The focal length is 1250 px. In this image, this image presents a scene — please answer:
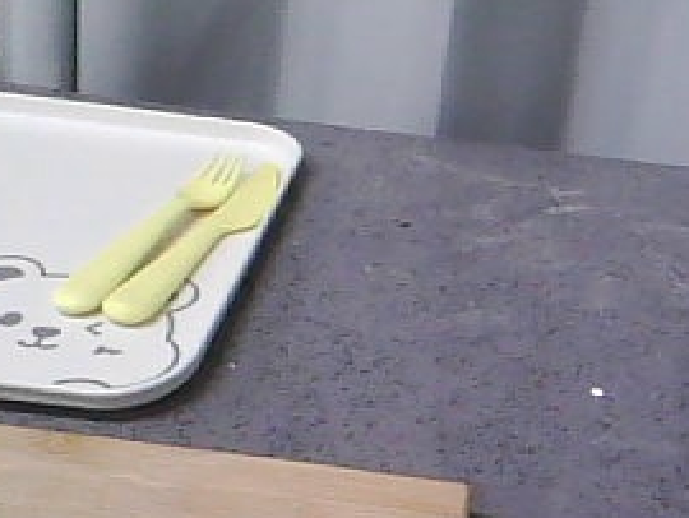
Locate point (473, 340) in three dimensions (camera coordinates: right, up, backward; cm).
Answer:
(5.7, -3.6, -55.6)

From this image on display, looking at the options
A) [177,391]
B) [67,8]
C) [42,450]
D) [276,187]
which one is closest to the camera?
[42,450]

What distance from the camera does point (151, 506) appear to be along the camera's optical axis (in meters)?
0.428

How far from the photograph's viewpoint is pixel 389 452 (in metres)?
0.483

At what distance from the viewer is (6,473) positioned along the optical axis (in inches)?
17.42

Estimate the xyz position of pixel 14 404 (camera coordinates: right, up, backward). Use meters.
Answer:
(-0.125, -0.056, -0.501)

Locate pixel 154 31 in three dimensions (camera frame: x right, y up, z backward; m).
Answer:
(-0.113, 0.136, -0.778)

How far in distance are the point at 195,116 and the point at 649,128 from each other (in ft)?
0.879

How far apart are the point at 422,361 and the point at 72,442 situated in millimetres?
154

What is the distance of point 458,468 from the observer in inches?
18.74

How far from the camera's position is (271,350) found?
0.542 metres

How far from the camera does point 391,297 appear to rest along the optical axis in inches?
23.07

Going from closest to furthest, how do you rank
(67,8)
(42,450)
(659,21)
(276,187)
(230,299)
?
(42,450), (230,299), (276,187), (659,21), (67,8)

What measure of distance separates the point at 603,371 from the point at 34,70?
0.422 metres

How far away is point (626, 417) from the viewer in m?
0.509

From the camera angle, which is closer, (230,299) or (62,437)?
(62,437)

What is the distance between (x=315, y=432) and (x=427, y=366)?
0.067 metres

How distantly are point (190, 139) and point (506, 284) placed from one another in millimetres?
214

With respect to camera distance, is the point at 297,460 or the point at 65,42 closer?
the point at 297,460

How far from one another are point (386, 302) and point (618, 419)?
0.127 meters

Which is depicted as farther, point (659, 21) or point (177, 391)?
point (659, 21)

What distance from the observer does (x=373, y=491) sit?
0.437 meters

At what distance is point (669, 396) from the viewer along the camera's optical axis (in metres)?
0.523
